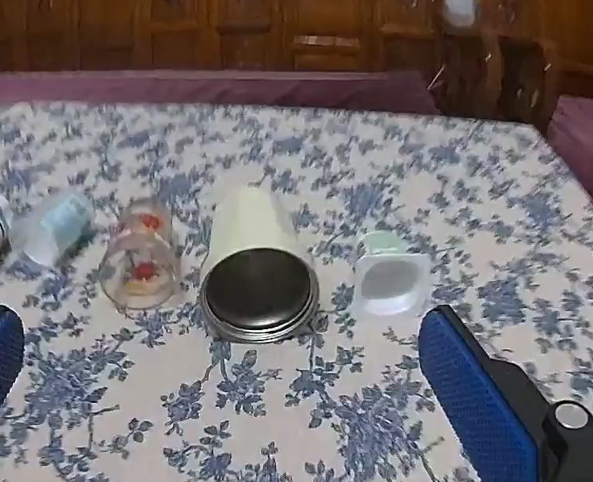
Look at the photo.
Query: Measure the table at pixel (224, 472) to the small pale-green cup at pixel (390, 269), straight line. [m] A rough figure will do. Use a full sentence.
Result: As the crow flies, the table at pixel (224, 472) to the small pale-green cup at pixel (390, 269) is 0.20 m.
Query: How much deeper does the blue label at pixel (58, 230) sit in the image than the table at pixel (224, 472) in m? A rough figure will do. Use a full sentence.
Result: Seen from the camera, the blue label at pixel (58, 230) lies further off than the table at pixel (224, 472) by about 0.14 m.
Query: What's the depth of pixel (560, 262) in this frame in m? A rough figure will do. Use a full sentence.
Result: Looking through the camera, pixel (560, 262) is about 0.48 m away.
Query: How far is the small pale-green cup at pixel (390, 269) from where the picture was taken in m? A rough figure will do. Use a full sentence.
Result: The small pale-green cup at pixel (390, 269) sits 0.39 m from the camera.
